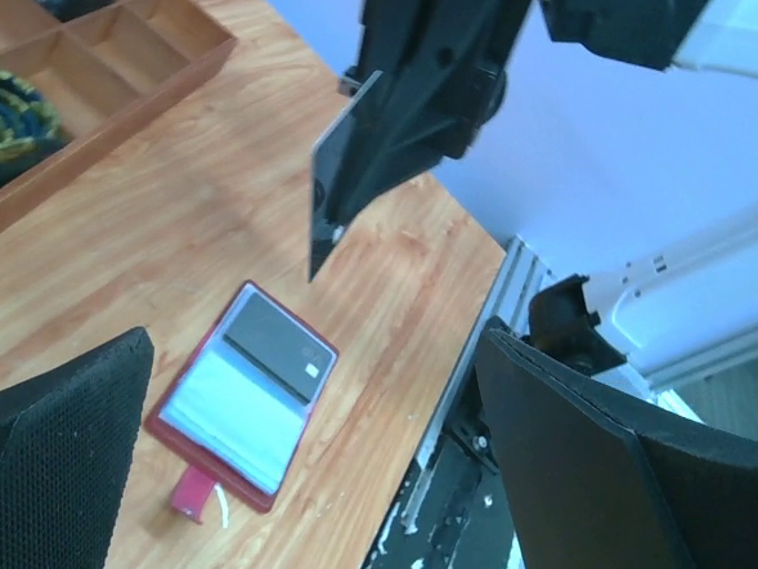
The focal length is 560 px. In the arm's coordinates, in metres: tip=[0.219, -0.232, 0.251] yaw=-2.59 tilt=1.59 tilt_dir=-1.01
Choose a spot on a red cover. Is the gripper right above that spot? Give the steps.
Red cover: pixel (194, 453)
Going straight down, the gripper lands at: (84, 541)
Error right in the picture: about 0.052 m
Error up in the picture: about 0.060 m
Picture right, in the arm's axes = (cos(yaw), sin(yaw)) = (cos(-2.59), sin(-2.59)) = (-0.852, -0.524)
Picture up, in the arm's axes = (-sin(yaw), cos(yaw)) = (0.524, -0.852)
Move = error right * picture right + error up * picture up = 0.052 * (-0.852, -0.524) + 0.060 * (0.524, -0.852) = (-0.013, -0.078) m
Goal = tip + move = (0.219, -0.232) + (-0.013, -0.078) = (0.206, -0.310) m
Length of the move = sqrt((-0.013)^2 + (-0.078)^2) = 0.079 m
Lined up (within 0.02 m)? 0.079 >= 0.02, so no
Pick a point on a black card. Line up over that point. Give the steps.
Black card: pixel (267, 336)
Going straight down, the gripper lands at: (84, 541)
Error right in the picture: about 0.093 m
Error up in the picture: about 0.162 m
Picture right, in the arm's axes = (cos(yaw), sin(yaw)) = (cos(-2.59), sin(-2.59)) = (-0.852, -0.524)
Picture up, in the arm's axes = (-sin(yaw), cos(yaw)) = (0.524, -0.852)
Move = error right * picture right + error up * picture up = 0.093 * (-0.852, -0.524) + 0.162 * (0.524, -0.852) = (0.006, -0.187) m
Goal = tip + move = (0.219, -0.232) + (0.006, -0.187) = (0.225, -0.419) m
Length of the move = sqrt(0.006^2 + (-0.187)^2) = 0.187 m
Already lined up (within 0.02 m)? 0.187 >= 0.02, so no
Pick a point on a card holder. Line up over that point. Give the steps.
Card holder: pixel (228, 417)
Going straight down, the gripper lands at: (84, 541)
Error right in the picture: about 0.071 m
Error up in the picture: about 0.089 m
Picture right, in the arm's axes = (cos(yaw), sin(yaw)) = (cos(-2.59), sin(-2.59)) = (-0.852, -0.524)
Picture up, in the arm's axes = (-sin(yaw), cos(yaw)) = (0.524, -0.852)
Move = error right * picture right + error up * picture up = 0.071 * (-0.852, -0.524) + 0.089 * (0.524, -0.852) = (-0.014, -0.113) m
Goal = tip + move = (0.219, -0.232) + (-0.014, -0.113) = (0.205, -0.345) m
Length of the move = sqrt((-0.014)^2 + (-0.113)^2) = 0.114 m
Already lined up (within 0.02 m)? 0.114 >= 0.02, so no
